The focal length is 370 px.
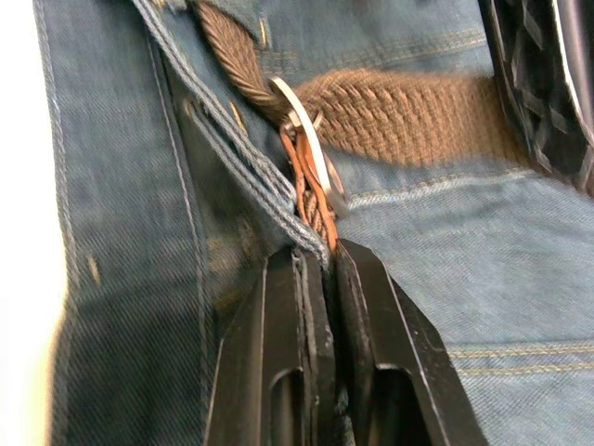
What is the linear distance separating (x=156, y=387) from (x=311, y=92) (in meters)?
0.091

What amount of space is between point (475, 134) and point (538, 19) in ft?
0.120

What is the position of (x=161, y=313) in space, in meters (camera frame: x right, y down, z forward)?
(-0.035, 0.024, 0.092)

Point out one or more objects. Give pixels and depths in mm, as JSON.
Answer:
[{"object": "buckle", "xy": [318, 162], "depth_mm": 91}]

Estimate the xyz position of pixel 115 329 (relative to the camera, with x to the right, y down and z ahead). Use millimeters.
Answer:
(-49, 30, 98)

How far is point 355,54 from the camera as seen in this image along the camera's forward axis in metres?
0.155

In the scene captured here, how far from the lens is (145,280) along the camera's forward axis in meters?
0.097

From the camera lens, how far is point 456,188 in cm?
11.9

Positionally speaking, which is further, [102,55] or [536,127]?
[102,55]

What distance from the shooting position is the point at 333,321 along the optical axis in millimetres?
75

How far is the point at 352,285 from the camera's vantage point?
7.0 cm

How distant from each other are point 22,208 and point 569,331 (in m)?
0.172

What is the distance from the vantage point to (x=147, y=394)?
0.306 ft

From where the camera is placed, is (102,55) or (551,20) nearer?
(551,20)

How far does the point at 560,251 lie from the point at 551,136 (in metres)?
0.041

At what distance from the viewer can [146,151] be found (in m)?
0.116

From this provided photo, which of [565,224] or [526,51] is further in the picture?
[565,224]

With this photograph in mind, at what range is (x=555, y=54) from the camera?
0.089 m
